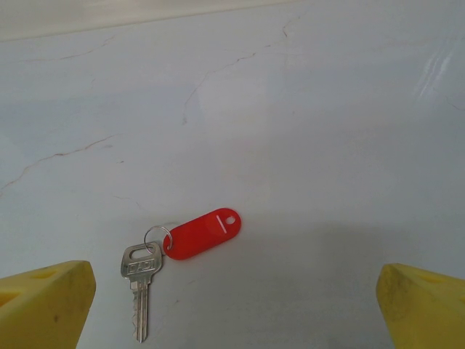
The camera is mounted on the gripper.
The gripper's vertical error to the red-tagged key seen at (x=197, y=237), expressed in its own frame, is 1.4 in down.
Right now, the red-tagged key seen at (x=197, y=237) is 3.0 in from the gripper tips.
